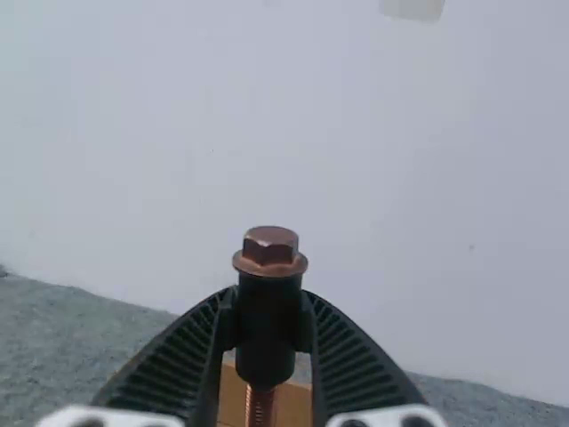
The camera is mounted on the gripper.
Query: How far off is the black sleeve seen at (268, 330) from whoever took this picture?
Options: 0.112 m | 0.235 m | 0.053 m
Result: 0.112 m
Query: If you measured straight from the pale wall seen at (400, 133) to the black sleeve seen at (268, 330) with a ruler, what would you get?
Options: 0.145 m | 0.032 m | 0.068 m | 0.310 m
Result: 0.310 m
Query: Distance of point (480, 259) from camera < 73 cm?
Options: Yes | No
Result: Yes
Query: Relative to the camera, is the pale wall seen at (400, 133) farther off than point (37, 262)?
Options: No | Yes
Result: No
